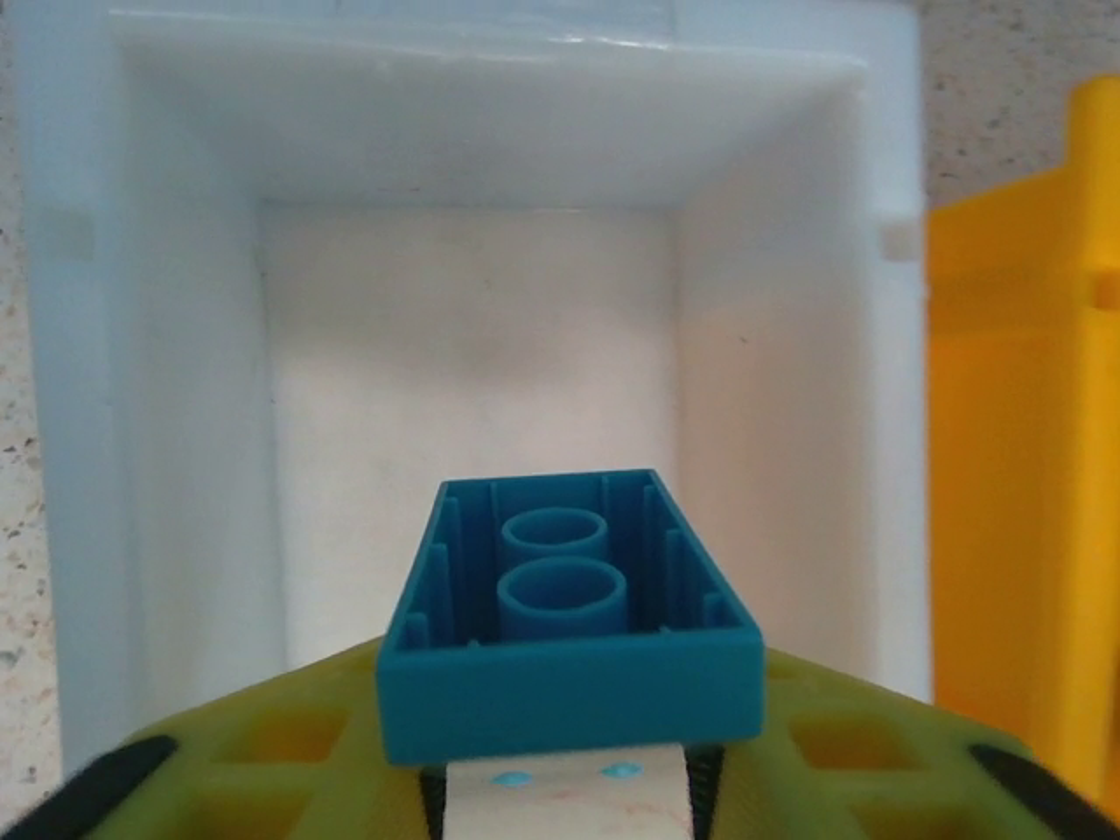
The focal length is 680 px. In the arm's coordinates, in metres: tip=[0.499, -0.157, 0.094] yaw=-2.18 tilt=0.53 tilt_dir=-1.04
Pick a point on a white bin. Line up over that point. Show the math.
White bin: pixel (158, 438)
Spot straight below the gripper: (569, 669)
Offset right in the picture ≈ -0.054 m
Offset up in the picture ≈ 0.032 m
Picture right, in the arm's axes = (cos(yaw), sin(yaw)) = (cos(-2.18), sin(-2.18)) = (-0.572, -0.820)
Picture up, in the arm's axes = (-sin(yaw), cos(yaw)) = (0.820, -0.572)
Move = offset right * picture right + offset up * picture up = -0.054 * (-0.572, -0.820) + 0.032 * (0.820, -0.572) = (0.057, 0.026) m
Goal = tip + move = (0.499, -0.157) + (0.057, 0.026) = (0.556, -0.131) m
Length of the move = sqrt(0.057^2 + 0.026^2) = 0.063 m
Lined up already (within 0.02 m)? 0.063 >= 0.02, so no
